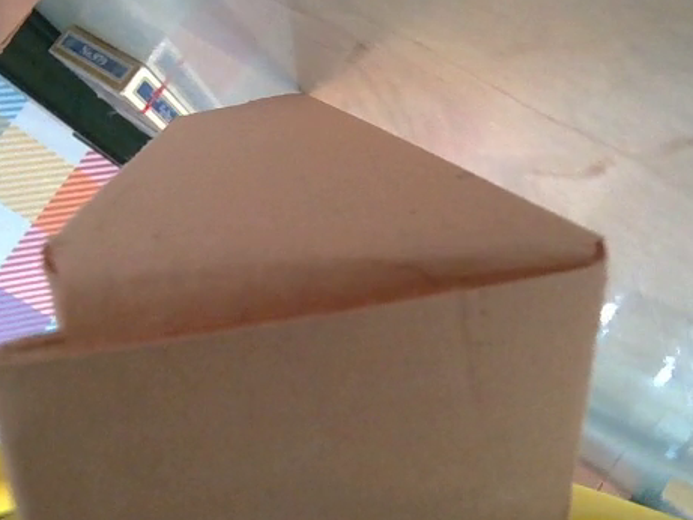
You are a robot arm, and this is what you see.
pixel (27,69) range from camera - 357 mm.
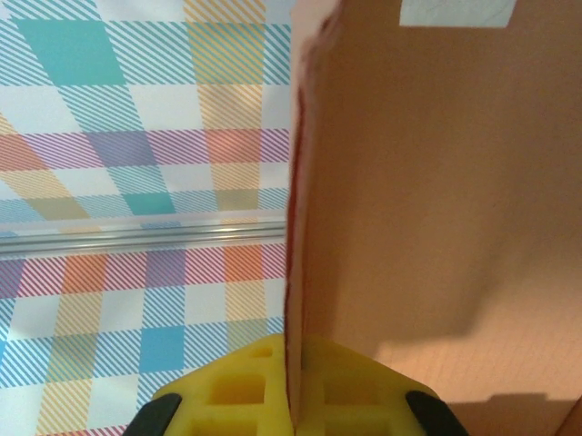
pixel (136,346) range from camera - 727 mm.
